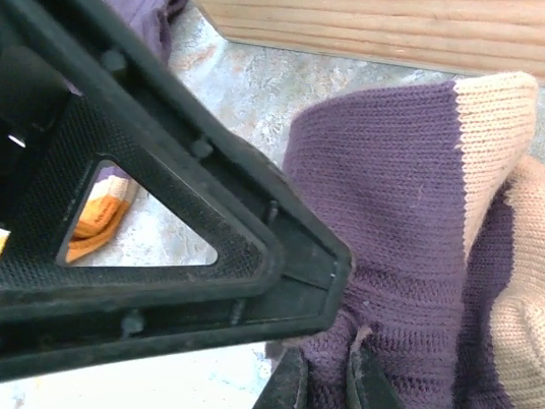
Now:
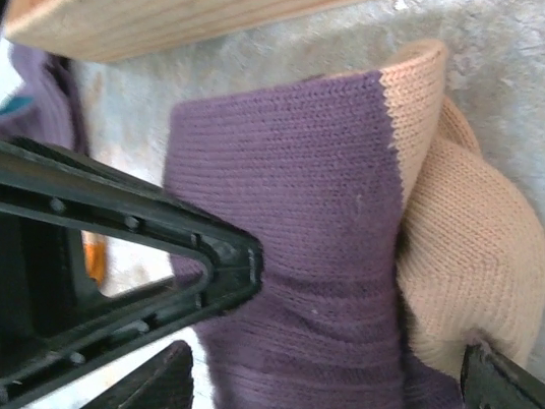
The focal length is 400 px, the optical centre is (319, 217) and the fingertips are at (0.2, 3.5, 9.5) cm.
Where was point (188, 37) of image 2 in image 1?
[372, 50]
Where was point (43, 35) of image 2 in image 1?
out of view
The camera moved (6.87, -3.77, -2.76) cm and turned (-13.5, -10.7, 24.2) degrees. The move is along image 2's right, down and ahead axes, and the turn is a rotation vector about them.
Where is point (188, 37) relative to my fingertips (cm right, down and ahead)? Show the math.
In image 1: (372, 50)
Lens distortion: small
With the camera's turn undone = (372, 50) rotated by (13.5, 10.7, -24.2) degrees = (352, -106)
Parallax in x = 352 - 188 = 164 px
Pixels from centre = 352 - 319 = 33 px
Depth = (focal length * move right - pixels from centre * move ahead) / parallax = (400 * 6.87 - 33 * (-2.76)) / 164 = (2748 - (-91.08)) / 164 = 2839.08 / 164 = 17.3 cm
Right of the camera = (x - centre x) * depth / focal length = (188 - 319) * 17.3 / 400 = -5.7 cm
Down from the camera = (y - centre y) * depth / focal length = (37 - 217) * 17.3 / 400 = -7.8 cm
Offset = (right, down, depth) - fingertips = (-5.7, -7.8, 17.3) - (0.2, 3.5, 9.5) = (-5.9, -11.3, 7.8) cm
Is that point where the fingertips would close? no
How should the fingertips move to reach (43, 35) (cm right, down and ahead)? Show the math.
In image 1: out of view, so can't triangulate
Estimated depth ~ 18.7 cm
Right of the camera ~ -13.1 cm
Down from the camera ~ -8.7 cm
Offset = (right, down, depth) - fingertips = (-13.1, -8.7, 18.7) - (0.2, 3.5, 9.5) = (-13.3, -12.2, 9.2) cm
Is that point where the fingertips would close? no
